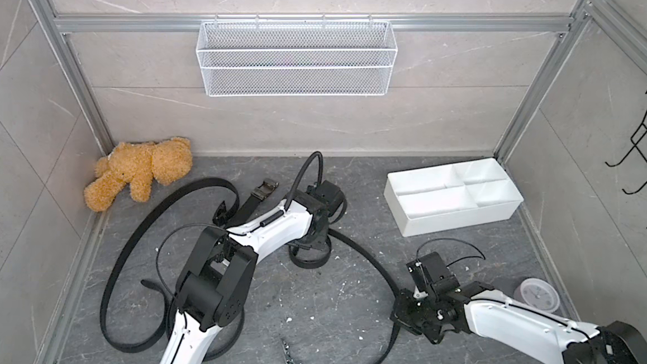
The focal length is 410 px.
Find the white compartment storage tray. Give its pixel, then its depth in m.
(428, 199), 1.080 m
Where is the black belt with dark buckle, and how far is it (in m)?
(231, 215), 1.073 m
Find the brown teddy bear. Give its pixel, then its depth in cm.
(165, 161), 108.1 cm
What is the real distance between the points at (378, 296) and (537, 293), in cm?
35.9
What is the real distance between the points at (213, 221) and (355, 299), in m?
0.403
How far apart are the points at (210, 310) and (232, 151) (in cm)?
74.6
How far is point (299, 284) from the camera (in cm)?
96.7
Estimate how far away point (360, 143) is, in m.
1.251
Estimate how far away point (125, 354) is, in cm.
86.3
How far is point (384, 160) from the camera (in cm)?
123.0
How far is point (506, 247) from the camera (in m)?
1.040
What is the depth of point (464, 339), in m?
0.884
